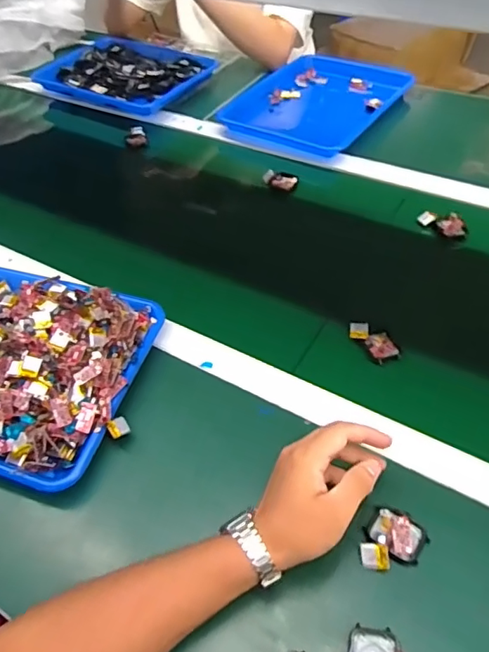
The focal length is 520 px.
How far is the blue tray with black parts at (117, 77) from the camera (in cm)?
107.5
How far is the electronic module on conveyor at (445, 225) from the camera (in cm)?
71.2
